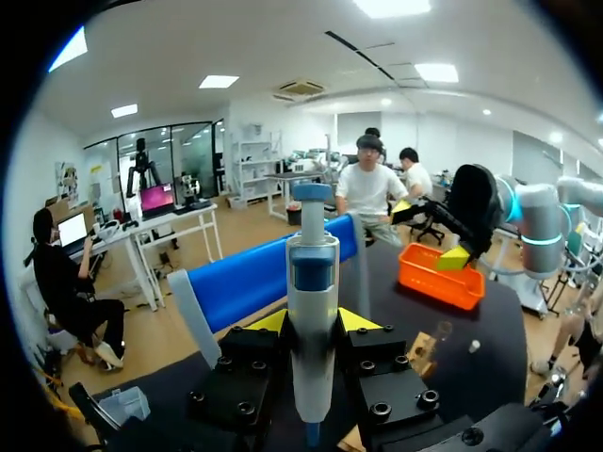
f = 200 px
From where the camera stands, is pixel (x=194, y=328) or pixel (x=252, y=299) closer?
A) pixel (x=252, y=299)
B) pixel (x=194, y=328)
=> B
how much farther is pixel (x=167, y=135) compared to pixel (x=464, y=251)
A) 353.6 centimeters
B) 649.1 centimeters
=> A
Pixel (x=413, y=268) vs pixel (x=348, y=96): is the first one farther from the camera?
A) No
B) Yes
=> A
How far is pixel (x=383, y=127) from me, looking through this camera?
A) 219.4 centimeters
B) 1055.7 centimeters
C) 481.3 centimeters
D) 2315.6 centimeters
=> C
What's the distance between pixel (x=194, y=328) and pixel (x=348, y=96)?
A) 461.0 centimeters
B) 240.9 centimeters
=> A
Measure the straight-line distance from pixel (x=383, y=127) to pixel (x=167, y=135).
A) 300.9 centimeters
B) 151.9 centimeters
C) 596.1 centimeters
D) 1180.8 centimeters
=> C
Q: distance between pixel (x=413, y=268) and pixel (x=252, y=299)?
A) 47.9 centimeters
B) 179.7 centimeters
C) 92.8 centimeters
=> A
